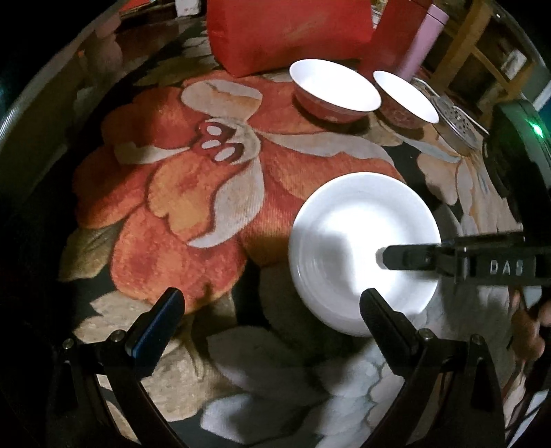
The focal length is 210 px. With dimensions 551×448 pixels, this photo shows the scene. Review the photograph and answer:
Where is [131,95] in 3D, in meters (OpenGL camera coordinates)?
(-0.212, 0.197, -0.213)

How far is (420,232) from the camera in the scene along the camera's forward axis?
13.9 cm

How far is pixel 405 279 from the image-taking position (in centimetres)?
14.1

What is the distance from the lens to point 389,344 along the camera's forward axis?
0.072 metres

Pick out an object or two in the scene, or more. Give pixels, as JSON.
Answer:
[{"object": "red bag", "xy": [289, 31]}]

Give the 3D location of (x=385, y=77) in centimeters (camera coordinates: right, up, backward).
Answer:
(16.7, 23.1, -22.7)

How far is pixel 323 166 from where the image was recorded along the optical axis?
202 millimetres

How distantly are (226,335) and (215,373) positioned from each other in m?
0.034

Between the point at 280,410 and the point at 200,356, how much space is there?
0.078 metres

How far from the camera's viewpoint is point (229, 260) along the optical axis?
0.529 feet

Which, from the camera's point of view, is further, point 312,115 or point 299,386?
point 312,115

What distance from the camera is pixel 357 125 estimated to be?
0.769 feet

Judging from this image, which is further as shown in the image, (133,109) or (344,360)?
(133,109)

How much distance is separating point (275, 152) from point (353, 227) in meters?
0.106

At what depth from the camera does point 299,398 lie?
129mm

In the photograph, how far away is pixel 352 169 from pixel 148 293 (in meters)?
0.226

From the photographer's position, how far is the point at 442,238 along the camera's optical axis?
0.197m
